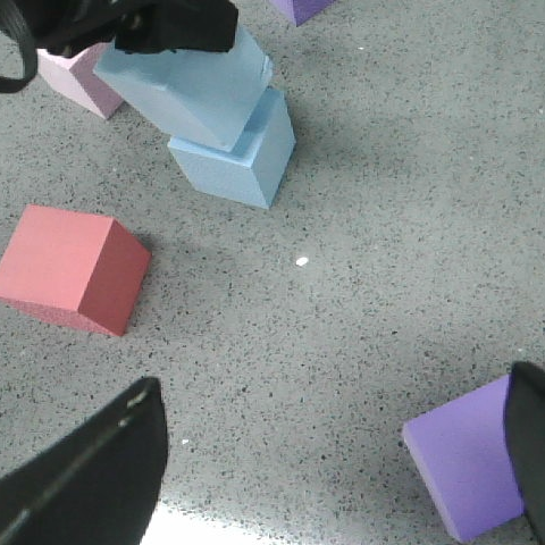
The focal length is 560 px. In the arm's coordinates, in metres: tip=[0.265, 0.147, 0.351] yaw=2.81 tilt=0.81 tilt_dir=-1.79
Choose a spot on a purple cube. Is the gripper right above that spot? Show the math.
Purple cube: pixel (455, 442)
Where the gripper would land: (389, 485)
Error right in the image ~ 0.036 m
Error up in the image ~ 0.016 m
Image right, in the arm's axes = (cos(yaw), sin(yaw)) = (cos(2.81), sin(2.81)) = (-0.946, 0.326)
Image up, in the arm's axes = (-sin(yaw), cos(yaw)) = (-0.326, -0.946)
Move = error right * image right + error up * image up = 0.036 * (-0.946, 0.326) + 0.016 * (-0.326, -0.946) = (-0.039, -0.003) m
Target = tip + move = (0.265, 0.147) + (-0.039, -0.003) = (0.226, 0.144) m
Distance to move = sqrt((-0.039)**2 + (-0.003)**2) = 0.039 m
Lined up (within 0.02 m)? 0.039 >= 0.02, so no
